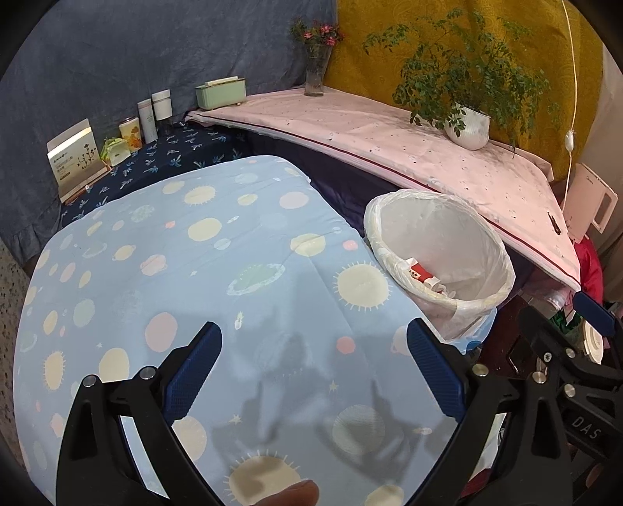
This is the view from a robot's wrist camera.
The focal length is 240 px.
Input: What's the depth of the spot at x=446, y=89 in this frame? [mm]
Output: ~545mm
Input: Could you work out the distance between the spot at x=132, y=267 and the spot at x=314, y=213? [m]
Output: ~0.292m
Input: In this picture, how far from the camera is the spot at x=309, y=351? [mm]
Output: ~219mm
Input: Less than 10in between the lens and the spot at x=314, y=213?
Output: nope
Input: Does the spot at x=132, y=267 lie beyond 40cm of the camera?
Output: nope
